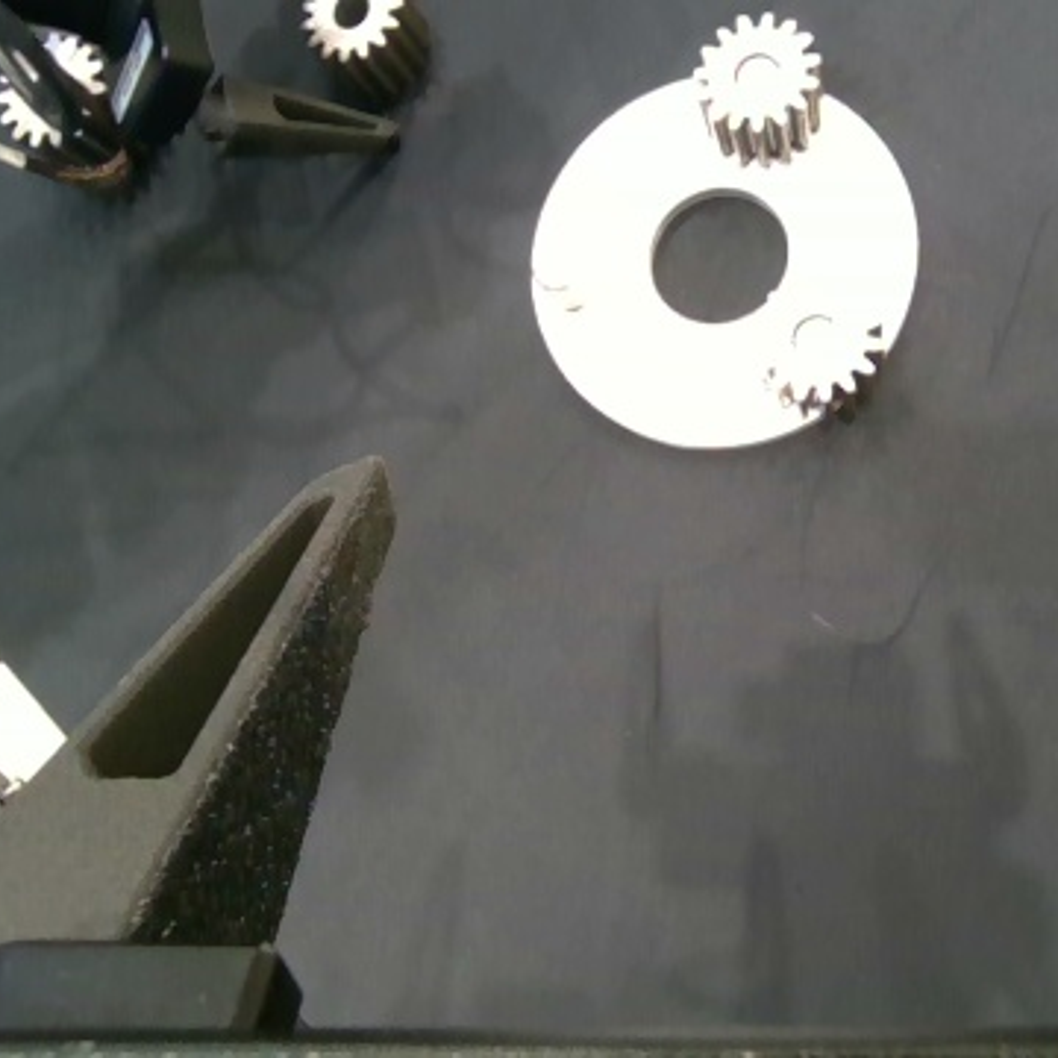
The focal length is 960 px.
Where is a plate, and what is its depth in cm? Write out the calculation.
Position in the image: (601, 295)
Endpoints: (537, 247), (913, 291)
Apparent size = √((913 − 537)² + (291 − 247)²) = 379 px
Real size ≈ 13.5 cm
Distance from the camera = focal length × real size / apparent size = 960 × 13.5 / 379 = 34.2 cm
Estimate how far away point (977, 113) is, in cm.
33.3
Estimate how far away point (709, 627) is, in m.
0.332
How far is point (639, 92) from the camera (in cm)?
35.8
